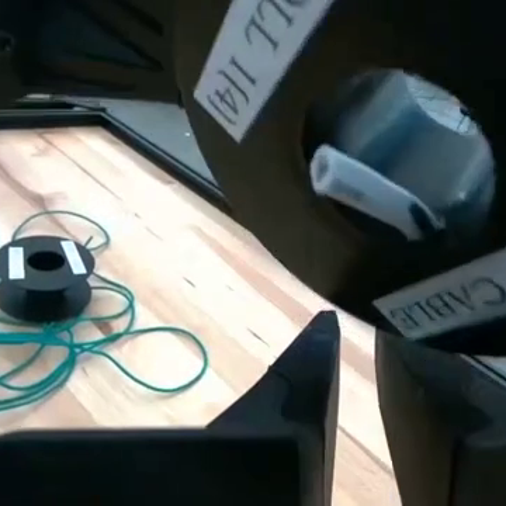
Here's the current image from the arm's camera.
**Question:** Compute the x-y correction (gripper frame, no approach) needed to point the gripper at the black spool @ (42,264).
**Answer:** left 22.2 centimetres, down 7.4 centimetres

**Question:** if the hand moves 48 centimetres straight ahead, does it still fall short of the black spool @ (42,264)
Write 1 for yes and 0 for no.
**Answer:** 0

